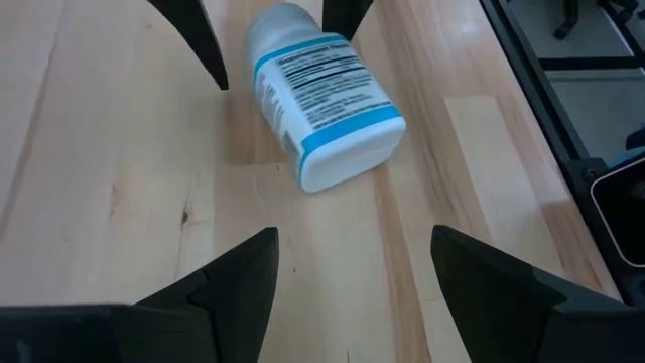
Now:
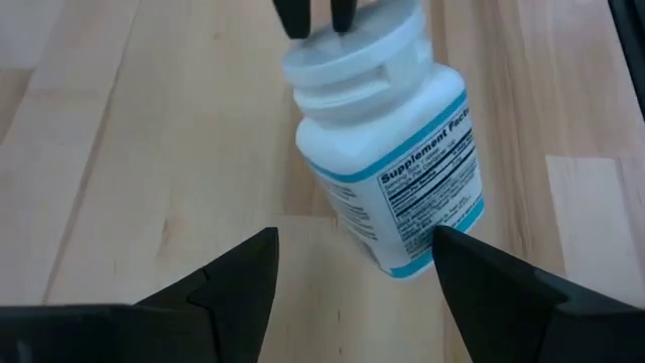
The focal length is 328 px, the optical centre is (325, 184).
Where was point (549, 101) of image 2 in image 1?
[439, 58]
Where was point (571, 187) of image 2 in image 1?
[466, 118]
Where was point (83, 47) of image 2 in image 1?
[4, 47]
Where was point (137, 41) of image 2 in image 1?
[65, 39]
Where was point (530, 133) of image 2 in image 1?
[429, 82]
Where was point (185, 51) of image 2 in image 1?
[117, 44]
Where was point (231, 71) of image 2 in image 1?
[164, 57]
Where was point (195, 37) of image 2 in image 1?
[125, 32]
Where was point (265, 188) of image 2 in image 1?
[209, 148]
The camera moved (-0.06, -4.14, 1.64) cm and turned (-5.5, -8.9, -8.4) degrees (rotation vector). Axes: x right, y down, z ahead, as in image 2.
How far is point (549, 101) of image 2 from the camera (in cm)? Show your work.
Match in image 1: (439, 58)
Lens distortion: small
Without the rotation = (439, 58) rotated by (5.5, 8.9, 8.4) degrees = (529, 34)
Disparity in y = 34 - 101 = -67 px
Pixels from centre = 34 - 184 = -150 px
Depth = (focal length * move down - pixels from centre * move ahead) / disparity = (328 * (-4.14) - (-150) * 1.64) / (-67) = (-1357.92 - (-246)) / (-67) = -1111.92 / (-67) = 16.6 cm
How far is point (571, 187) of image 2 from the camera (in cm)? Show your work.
Match in image 1: (466, 118)
Lens distortion: small
Without the rotation = (466, 118) rotated by (5.5, 8.9, 8.4) degrees = (547, 105)
Disparity in y = 105 - 187 = -82 px
Pixels from centre = 105 - 184 = -79 px
Depth = (focal length * move down - pixels from centre * move ahead) / disparity = (328 * (-4.14) - (-79) * 1.64) / (-82) = (-1357.92 - (-129.56)) / (-82) = -1228.36 / (-82) = 15.0 cm
